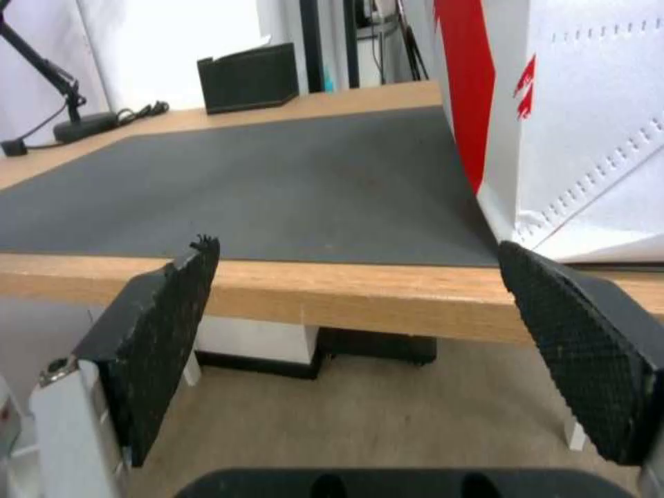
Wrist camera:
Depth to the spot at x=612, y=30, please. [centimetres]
about 17 centimeters
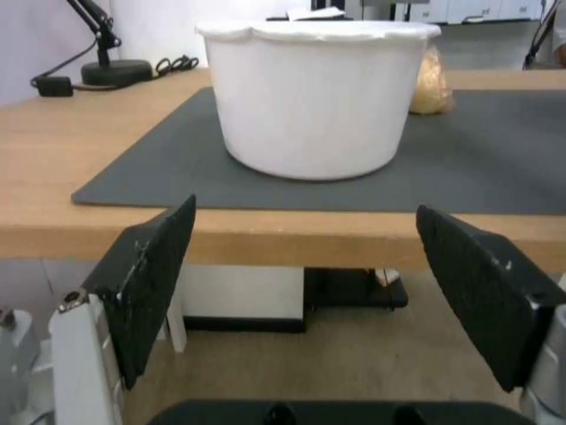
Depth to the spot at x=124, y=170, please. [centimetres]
about 29 centimeters
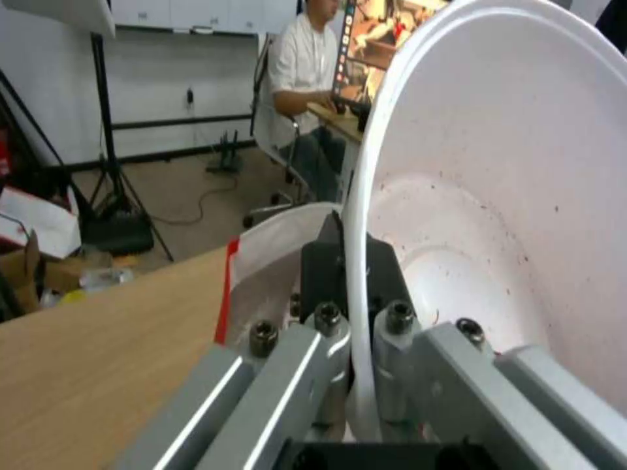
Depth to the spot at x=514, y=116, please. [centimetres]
about 21 centimeters
